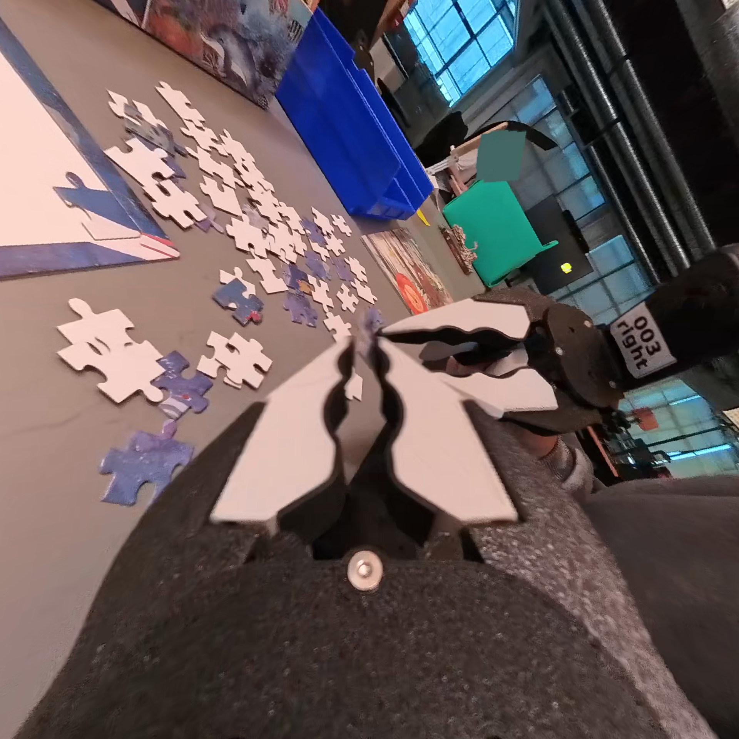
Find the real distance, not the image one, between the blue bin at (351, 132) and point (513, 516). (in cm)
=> Approx. 51.1 centimeters
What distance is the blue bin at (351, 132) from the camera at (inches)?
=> Approx. 16.8 inches
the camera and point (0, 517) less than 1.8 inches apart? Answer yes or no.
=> No
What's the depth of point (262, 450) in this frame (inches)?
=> Approx. 3.1 inches
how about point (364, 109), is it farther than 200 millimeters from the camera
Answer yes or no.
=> Yes
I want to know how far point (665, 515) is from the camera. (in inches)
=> Approx. 9.4 inches
